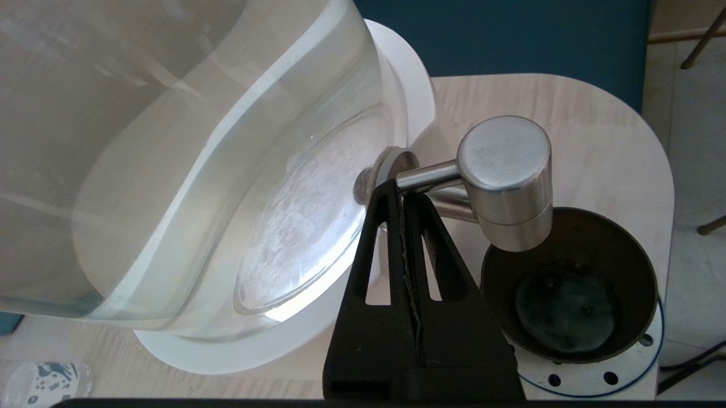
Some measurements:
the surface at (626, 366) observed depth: 23.7cm
